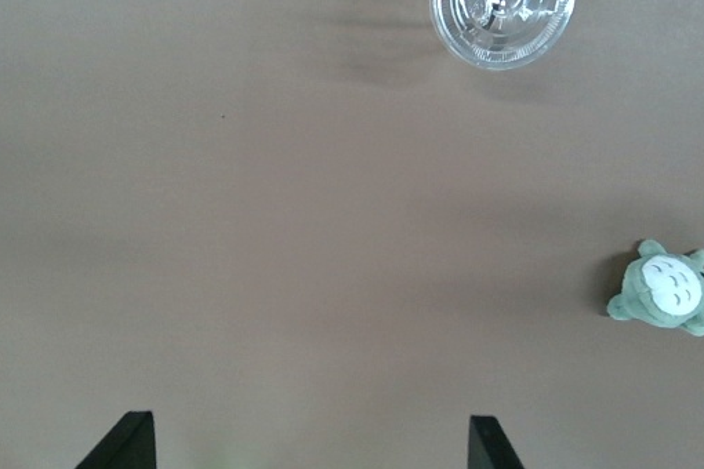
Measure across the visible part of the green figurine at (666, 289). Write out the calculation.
True size ≈ 7.5 cm
Endpoints: (659, 326), (674, 255)
Size in pixels = √((674 − 659)² + (326 − 255)²) = 73 px
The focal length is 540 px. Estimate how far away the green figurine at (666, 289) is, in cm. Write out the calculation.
Distance from the camera = focal length × true size ÷ size in pixels = 540 × 7.5 ÷ 73 = 55.5 cm
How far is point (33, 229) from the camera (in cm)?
55.7
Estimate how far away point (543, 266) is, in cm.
58.3
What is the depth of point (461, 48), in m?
0.377
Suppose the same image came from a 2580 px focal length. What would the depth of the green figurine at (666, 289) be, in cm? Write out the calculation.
Distance from the camera = focal length × true size ÷ size in pixels = 2580 × 7.5 ÷ 73 = 265.1 cm
